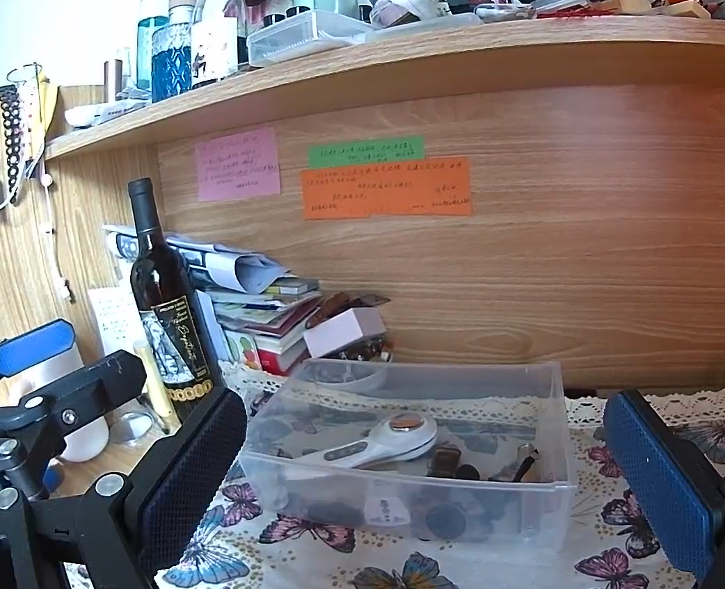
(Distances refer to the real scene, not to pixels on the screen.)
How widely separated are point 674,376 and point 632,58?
1.219 ft

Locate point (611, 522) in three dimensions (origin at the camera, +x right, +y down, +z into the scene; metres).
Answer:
(0.182, 0.179, 0.254)

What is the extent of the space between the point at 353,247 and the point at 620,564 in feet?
1.414

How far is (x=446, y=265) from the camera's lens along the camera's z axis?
47.5cm

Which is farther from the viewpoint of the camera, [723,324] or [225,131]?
[225,131]

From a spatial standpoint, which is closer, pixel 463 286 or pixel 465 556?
pixel 465 556

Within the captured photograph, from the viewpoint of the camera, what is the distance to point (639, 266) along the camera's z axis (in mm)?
383

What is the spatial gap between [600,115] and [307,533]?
466mm

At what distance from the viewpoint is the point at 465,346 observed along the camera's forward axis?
49.8 centimetres

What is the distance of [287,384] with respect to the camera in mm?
406

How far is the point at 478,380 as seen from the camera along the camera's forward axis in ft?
1.310

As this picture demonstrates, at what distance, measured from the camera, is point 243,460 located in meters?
0.312

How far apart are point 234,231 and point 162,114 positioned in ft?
0.949

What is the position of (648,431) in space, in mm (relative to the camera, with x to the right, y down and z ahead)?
(65, 33, 79)

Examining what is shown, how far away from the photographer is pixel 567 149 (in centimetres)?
37.6

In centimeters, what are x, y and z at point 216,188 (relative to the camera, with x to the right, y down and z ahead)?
(-20.9, -14.6, 56.8)

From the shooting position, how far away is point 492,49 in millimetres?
197

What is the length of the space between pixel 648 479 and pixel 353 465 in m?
0.315

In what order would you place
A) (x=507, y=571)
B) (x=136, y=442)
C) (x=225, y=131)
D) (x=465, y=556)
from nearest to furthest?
(x=507, y=571) < (x=465, y=556) < (x=136, y=442) < (x=225, y=131)

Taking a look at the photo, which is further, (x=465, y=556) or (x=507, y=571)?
(x=465, y=556)

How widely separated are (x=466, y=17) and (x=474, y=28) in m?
0.014

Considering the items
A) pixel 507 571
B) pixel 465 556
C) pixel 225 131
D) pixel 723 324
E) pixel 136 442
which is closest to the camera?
pixel 507 571

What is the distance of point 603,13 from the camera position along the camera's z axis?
16.4 cm
